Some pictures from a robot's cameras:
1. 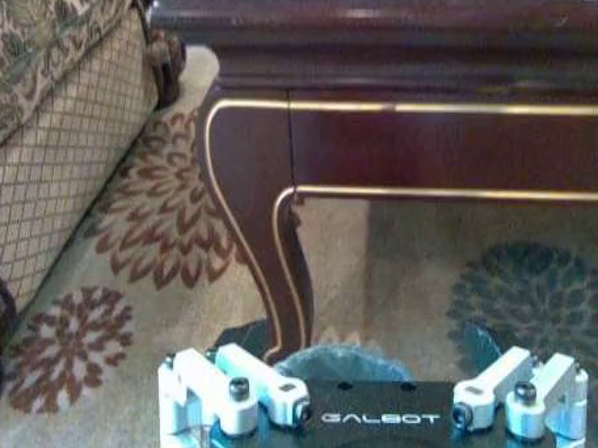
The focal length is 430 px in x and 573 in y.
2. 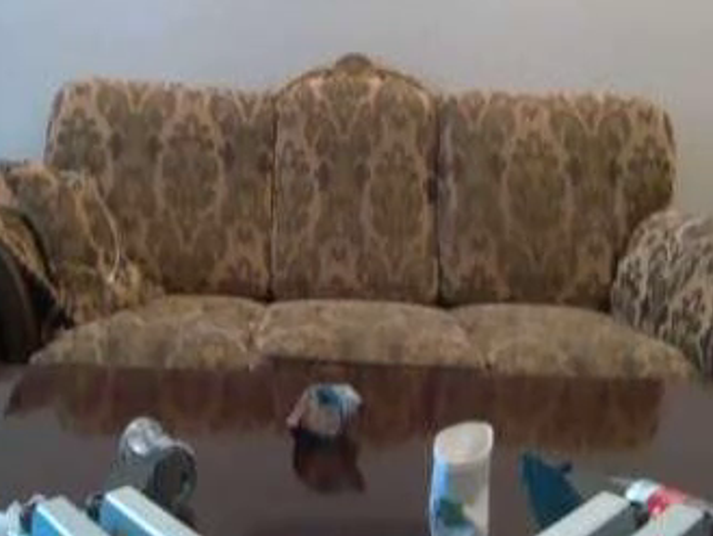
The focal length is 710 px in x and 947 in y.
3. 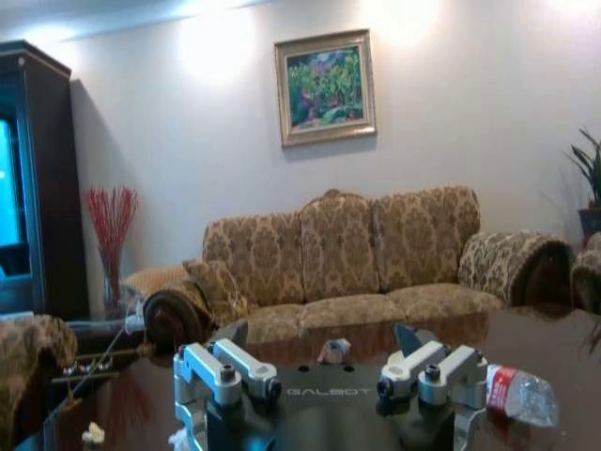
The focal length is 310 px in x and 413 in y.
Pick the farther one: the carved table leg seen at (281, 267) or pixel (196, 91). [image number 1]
Pixel (196, 91)
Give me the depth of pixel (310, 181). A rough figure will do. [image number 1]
539 mm
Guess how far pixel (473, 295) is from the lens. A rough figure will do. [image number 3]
1604 mm
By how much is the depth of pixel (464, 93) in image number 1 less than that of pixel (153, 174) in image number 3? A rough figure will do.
2121 mm
